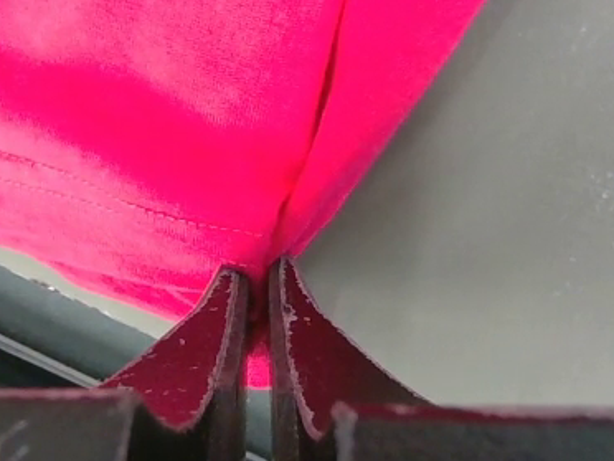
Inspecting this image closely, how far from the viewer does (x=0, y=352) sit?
0.20 m

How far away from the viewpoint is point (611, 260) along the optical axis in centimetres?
13.5

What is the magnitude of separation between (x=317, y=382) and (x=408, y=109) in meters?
0.07

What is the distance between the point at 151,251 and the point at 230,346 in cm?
5.4

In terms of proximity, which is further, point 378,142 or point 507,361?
point 507,361

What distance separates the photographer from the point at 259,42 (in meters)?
0.12

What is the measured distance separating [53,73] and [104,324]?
7.7 cm

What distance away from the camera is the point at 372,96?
123mm

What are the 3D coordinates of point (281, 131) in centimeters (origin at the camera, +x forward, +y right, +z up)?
(12.6, -0.5, 2.0)

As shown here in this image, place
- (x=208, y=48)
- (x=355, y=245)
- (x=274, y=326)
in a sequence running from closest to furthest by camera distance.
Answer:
(x=274, y=326), (x=208, y=48), (x=355, y=245)

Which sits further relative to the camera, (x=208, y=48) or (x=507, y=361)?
(x=507, y=361)

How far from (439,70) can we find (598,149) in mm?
34

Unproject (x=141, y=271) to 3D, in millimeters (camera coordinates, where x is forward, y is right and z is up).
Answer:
(147, -38, -9)

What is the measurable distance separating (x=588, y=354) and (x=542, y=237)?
0.03 m

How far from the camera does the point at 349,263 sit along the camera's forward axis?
0.15 meters

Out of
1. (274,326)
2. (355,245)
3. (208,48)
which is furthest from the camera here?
(355,245)

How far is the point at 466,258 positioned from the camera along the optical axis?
0.14 m

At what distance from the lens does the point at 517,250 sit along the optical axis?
0.14 metres

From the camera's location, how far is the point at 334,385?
0.260 ft

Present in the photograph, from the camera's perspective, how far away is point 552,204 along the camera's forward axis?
13.3 centimetres

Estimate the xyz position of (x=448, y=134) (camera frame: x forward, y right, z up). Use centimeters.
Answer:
(13.1, 2.9, 2.0)

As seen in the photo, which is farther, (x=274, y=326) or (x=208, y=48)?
(x=208, y=48)

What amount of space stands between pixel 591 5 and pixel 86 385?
0.16 metres
